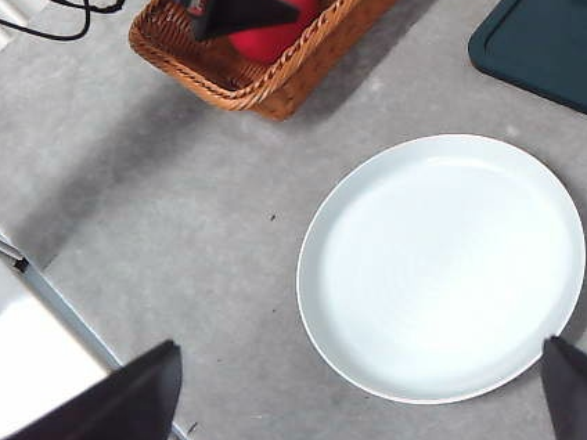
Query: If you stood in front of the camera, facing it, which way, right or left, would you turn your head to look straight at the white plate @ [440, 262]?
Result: Left.
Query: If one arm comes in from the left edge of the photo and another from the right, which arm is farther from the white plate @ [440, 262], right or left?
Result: Left.
